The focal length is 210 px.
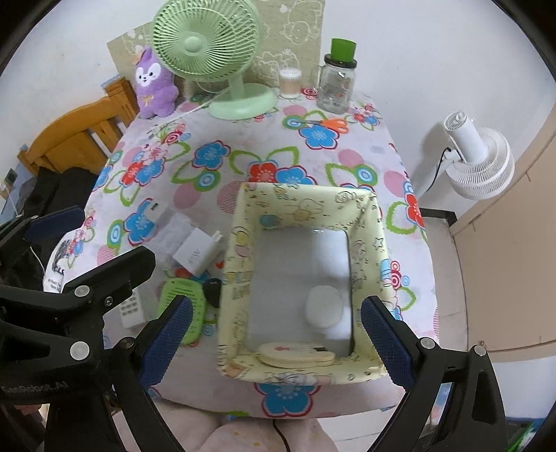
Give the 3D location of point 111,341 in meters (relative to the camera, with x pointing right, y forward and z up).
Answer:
(-0.271, 0.241, -0.170)

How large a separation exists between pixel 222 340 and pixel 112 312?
0.247 m

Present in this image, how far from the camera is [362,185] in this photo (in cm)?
34.7

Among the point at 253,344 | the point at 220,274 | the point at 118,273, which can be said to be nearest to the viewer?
the point at 118,273

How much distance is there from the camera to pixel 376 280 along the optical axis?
0.195m

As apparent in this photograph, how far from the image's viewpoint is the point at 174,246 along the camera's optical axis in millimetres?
290

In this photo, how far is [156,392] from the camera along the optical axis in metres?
0.214

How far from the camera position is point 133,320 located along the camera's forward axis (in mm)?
242

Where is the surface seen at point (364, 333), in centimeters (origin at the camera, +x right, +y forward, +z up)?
(9.4, 20.0, -10.2)

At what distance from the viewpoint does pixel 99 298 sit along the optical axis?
61mm

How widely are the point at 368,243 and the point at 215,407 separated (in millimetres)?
286

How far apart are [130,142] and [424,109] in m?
0.903

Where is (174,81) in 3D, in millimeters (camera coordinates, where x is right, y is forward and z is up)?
(-293, 442, 452)

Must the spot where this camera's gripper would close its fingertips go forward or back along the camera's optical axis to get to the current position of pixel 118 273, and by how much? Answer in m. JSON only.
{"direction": "back", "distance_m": 0.054}

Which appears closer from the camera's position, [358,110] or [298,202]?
[298,202]

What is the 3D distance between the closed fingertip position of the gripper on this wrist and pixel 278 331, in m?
0.143

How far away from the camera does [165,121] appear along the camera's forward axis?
45.5 centimetres

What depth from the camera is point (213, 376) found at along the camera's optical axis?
0.231m

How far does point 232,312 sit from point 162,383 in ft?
0.629

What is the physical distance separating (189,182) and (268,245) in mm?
195

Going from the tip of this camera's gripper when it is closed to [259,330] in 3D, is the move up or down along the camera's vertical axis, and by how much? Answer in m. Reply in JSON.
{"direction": "down", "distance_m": 0.078}

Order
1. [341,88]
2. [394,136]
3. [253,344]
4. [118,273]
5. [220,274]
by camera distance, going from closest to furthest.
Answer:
[118,273]
[253,344]
[220,274]
[341,88]
[394,136]

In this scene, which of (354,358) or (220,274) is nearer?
(354,358)

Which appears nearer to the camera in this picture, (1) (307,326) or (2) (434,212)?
(1) (307,326)

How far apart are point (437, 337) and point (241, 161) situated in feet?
1.485

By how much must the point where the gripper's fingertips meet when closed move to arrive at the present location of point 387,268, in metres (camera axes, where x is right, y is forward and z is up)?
(0.107, 0.056, 0.007)

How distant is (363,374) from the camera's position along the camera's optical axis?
0.149m
